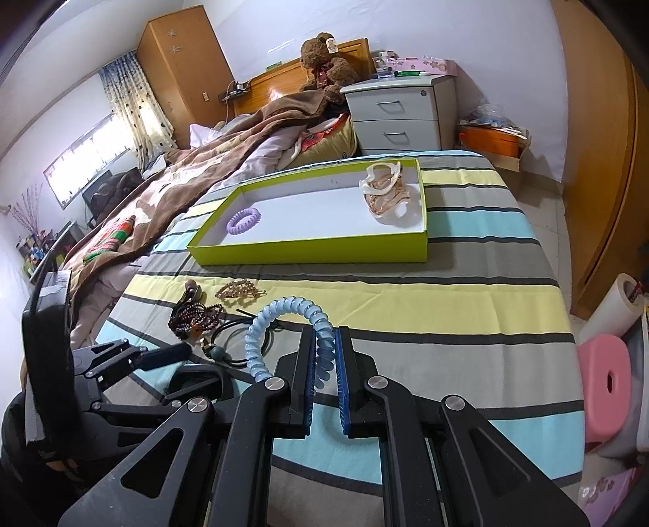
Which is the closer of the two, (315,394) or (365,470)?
(365,470)

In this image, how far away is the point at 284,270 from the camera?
249 millimetres

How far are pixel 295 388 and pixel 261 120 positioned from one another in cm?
145.9

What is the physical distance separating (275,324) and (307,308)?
0.08 meters

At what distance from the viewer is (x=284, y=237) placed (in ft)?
0.94

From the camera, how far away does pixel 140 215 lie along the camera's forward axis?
83.0cm

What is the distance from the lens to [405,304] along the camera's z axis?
0.594 feet

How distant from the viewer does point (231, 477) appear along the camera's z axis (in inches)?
1.48

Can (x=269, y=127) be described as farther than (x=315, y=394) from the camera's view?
Yes

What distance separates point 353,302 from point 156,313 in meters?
0.25

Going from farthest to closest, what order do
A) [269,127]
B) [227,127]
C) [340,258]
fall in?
[227,127], [269,127], [340,258]

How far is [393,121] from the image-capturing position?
2.784 feet

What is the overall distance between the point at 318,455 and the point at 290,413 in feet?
0.30

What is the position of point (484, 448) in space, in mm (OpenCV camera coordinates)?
(45, 49, 45)

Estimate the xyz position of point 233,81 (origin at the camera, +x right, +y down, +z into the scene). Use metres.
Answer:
(-0.793, -1.690, 1.622)

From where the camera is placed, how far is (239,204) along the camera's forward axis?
14.84 inches

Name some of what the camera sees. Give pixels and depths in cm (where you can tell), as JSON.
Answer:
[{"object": "white nightstand", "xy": [402, 114], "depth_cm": 80.1}, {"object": "light blue spiral hair tie", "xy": [280, 324]}, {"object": "wooden wardrobe", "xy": [609, 162]}, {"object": "pink stool", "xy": [604, 385]}]

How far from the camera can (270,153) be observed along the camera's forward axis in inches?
31.35
